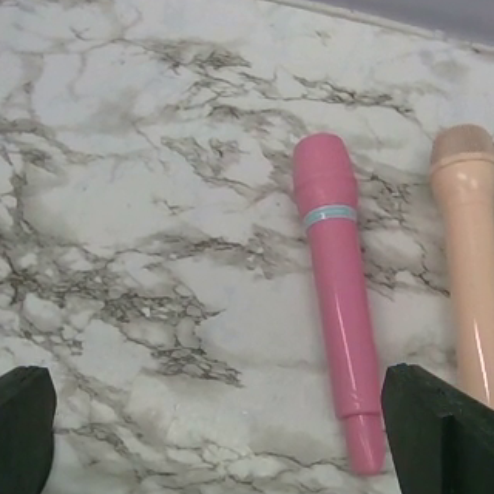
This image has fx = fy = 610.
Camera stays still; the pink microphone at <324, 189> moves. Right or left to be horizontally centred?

left

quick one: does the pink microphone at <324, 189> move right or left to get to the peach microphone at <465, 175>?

right

